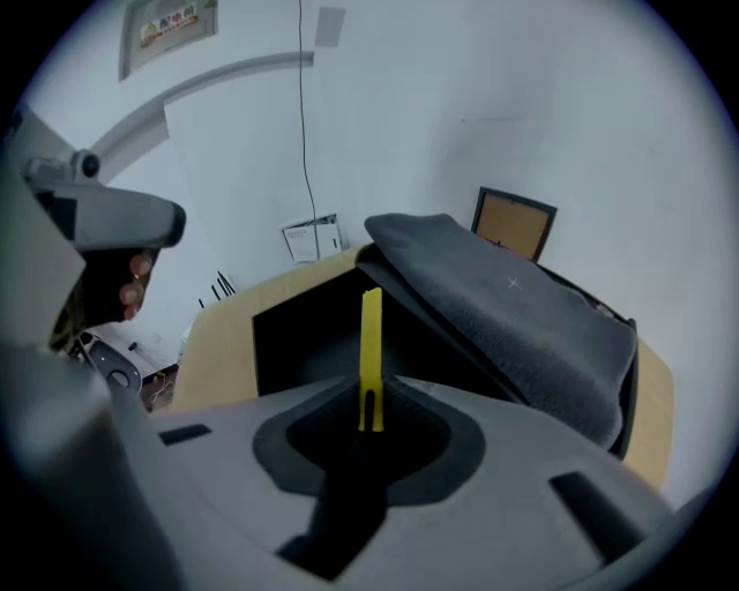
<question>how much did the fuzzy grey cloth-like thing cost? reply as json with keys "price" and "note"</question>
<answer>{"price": null, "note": "can't tell the price from a photo"}</answer>
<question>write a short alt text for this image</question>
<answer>fisheye gripper view of a tabletop with dark and grey items against a pale wall.</answer>
<question>Let me know the depth of point (246, 159). [cm] Just the number.</question>
<answer>54.3</answer>
<question>what is distance of point (465, 286) to the camera
[cm] Just the number.</question>
<answer>10.9</answer>
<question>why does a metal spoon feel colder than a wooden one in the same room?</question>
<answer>metal conducts heat away from your hand faster than wood does, so it feels colder even at the same temperature.</answer>
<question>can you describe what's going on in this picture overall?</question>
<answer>it's a fisheye view from a gripper, looking over a light wood-coloured surface with a black item and a fuzzy grey cloth-like piece on it. a yellow strip sticks up in the middle, and part of someone's hand shows on the left by another grey device. the walls behind are plain and pale, with a thin dark cable hanging down.</answer>
